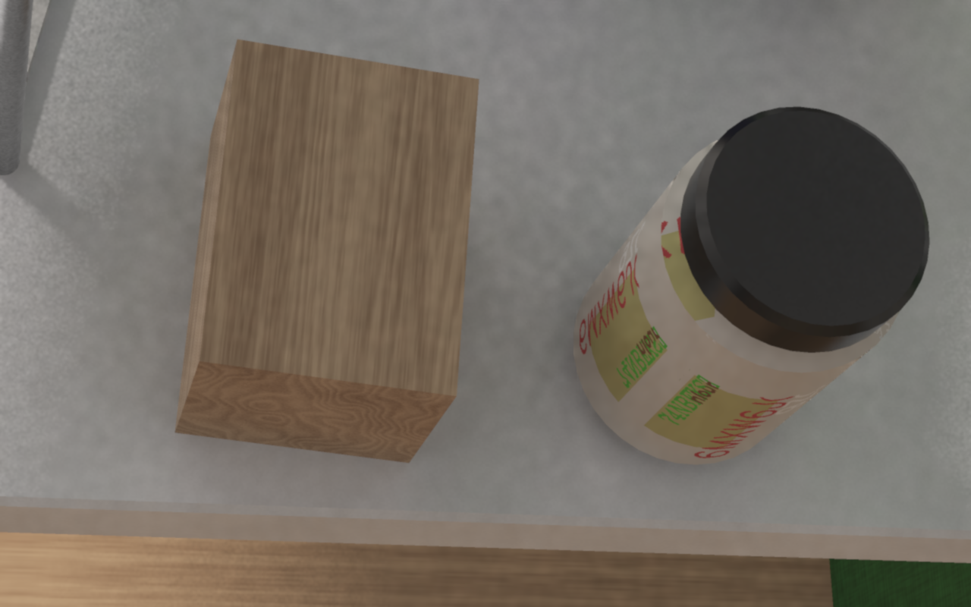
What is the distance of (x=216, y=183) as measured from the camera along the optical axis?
1.745 ft

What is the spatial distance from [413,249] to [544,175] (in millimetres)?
89

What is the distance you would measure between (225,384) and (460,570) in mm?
995

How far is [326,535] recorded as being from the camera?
1.887 ft

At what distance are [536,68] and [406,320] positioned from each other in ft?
0.409

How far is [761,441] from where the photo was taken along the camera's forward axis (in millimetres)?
591

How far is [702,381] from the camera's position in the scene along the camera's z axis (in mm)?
525

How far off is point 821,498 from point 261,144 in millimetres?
183

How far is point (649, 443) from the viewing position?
56.9 cm

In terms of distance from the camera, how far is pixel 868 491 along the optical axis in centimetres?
59.4

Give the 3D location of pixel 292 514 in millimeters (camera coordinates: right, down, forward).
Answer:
(-49, 54, 556)

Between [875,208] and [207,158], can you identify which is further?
[207,158]

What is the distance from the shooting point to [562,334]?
23.18 inches

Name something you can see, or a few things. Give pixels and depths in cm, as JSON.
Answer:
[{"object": "block", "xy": [330, 255], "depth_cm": 51.9}]

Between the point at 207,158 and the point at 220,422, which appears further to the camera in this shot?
the point at 207,158

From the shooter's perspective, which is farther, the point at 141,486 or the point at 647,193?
the point at 647,193

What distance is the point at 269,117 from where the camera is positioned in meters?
0.528

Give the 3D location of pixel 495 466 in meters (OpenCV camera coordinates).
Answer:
(0.003, 0.043, 0.571)
